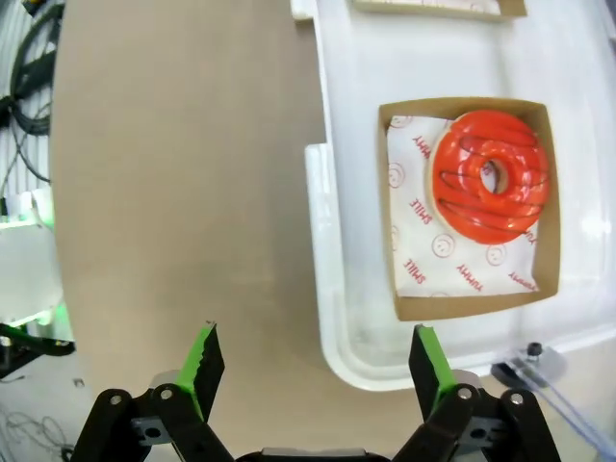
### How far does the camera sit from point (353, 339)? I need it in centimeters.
24.7

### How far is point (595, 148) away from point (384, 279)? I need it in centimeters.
22.9

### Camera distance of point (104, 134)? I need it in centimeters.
26.4

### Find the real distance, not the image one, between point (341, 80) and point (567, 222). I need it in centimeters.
21.9

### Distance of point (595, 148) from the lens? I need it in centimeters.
22.6

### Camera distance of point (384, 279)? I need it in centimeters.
25.0

